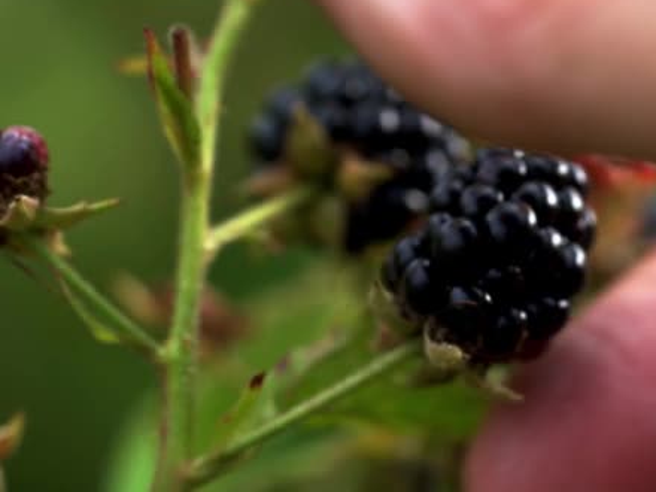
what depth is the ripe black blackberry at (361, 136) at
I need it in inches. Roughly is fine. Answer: Around 8 in.
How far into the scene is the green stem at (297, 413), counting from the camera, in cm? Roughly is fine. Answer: 17 cm, roughly.
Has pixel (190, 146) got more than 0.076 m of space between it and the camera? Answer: Yes
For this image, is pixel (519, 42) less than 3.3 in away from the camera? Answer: No
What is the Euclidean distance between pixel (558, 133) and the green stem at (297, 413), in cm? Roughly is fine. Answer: It's about 4 cm.
